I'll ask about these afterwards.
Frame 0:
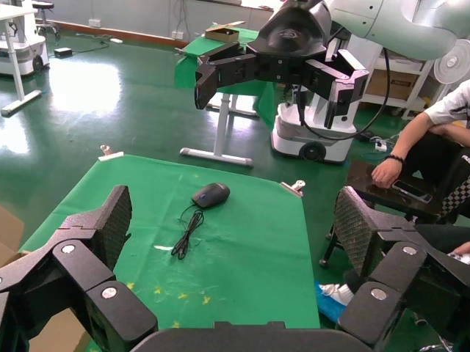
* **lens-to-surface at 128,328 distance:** 7.2 centimeters
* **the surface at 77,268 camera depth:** 8.9 centimeters
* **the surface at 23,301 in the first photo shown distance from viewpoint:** 8.7 centimeters
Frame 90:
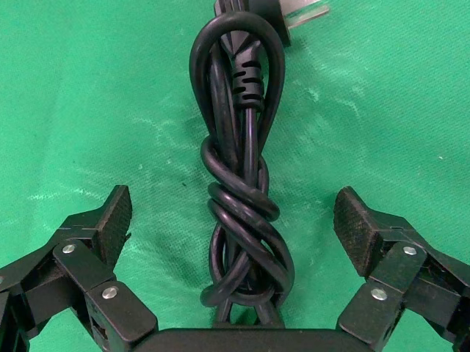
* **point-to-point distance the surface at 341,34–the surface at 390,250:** 10.3 centimeters
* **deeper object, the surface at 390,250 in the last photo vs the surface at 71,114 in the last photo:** the surface at 71,114 in the last photo
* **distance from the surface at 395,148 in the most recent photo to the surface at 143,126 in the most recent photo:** 12.4 centimeters
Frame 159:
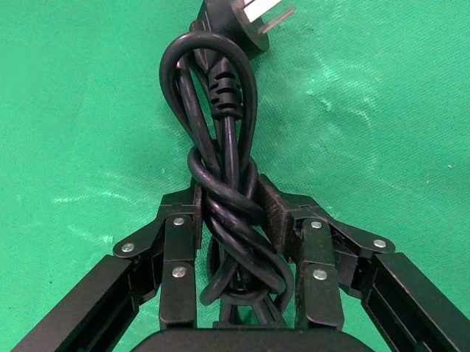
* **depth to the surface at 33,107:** 16.8 centimeters
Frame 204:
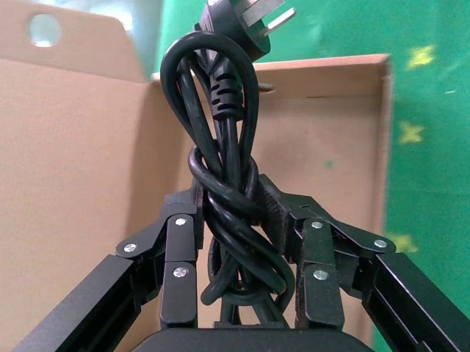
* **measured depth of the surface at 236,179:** 14.1 centimeters
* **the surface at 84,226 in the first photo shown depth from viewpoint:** 11.4 centimeters
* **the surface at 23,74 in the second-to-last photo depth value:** 16.6 centimeters
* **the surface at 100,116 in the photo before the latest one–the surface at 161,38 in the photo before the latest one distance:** 5.4 centimeters
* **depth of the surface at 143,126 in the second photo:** 15.7 centimeters
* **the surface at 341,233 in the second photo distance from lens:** 14.9 centimeters
